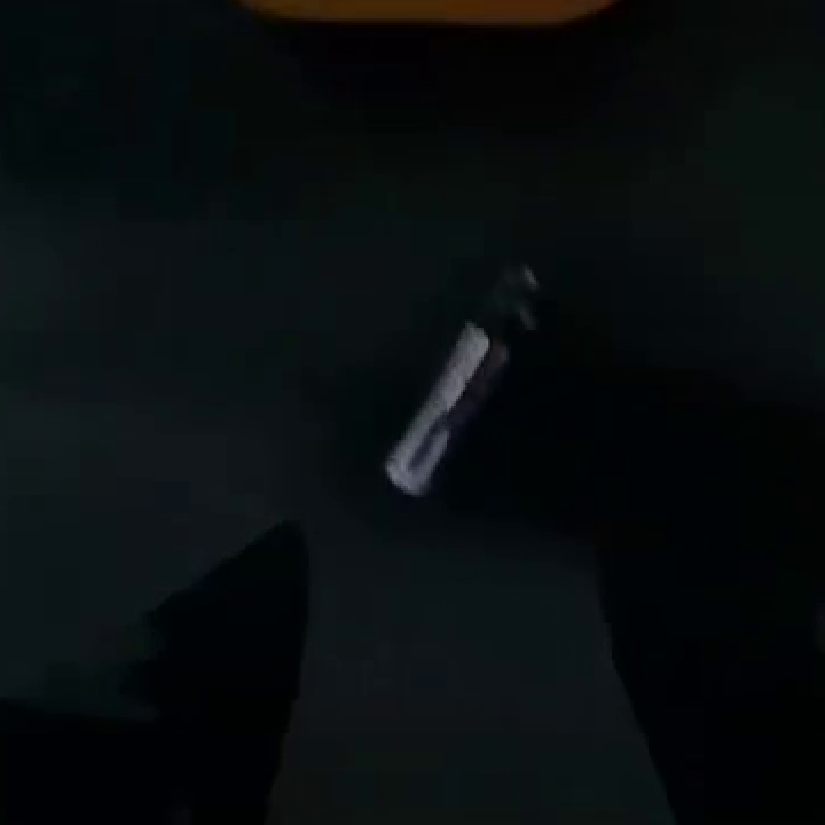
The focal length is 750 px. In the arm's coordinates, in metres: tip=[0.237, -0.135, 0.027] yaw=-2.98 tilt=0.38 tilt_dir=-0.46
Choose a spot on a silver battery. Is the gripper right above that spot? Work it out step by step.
Silver battery: at (454, 413)
Going straight down, the gripper lands at: (492, 489)
Gap right in the image ≈ -0.007 m
Gap up in the image ≈ 0.014 m
Image right, in the arm's axes = (cos(yaw), sin(yaw)) = (cos(-2.98), sin(-2.98)) = (-0.987, -0.161)
Image up, in the arm's axes = (-sin(yaw), cos(yaw)) = (0.161, -0.987)
Move = gap right × image right + gap up × image up = -0.007 × (-0.987, -0.161) + 0.014 × (0.161, -0.987) = (0.009, -0.013) m
Target = tip + move = (0.237, -0.135) + (0.009, -0.013) = (0.246, -0.148) m
Distance to move = √(0.009² + (-0.013)²) = 0.016 m
Lined up (within 0.02 m)? 0.016 < 0.02, so yes
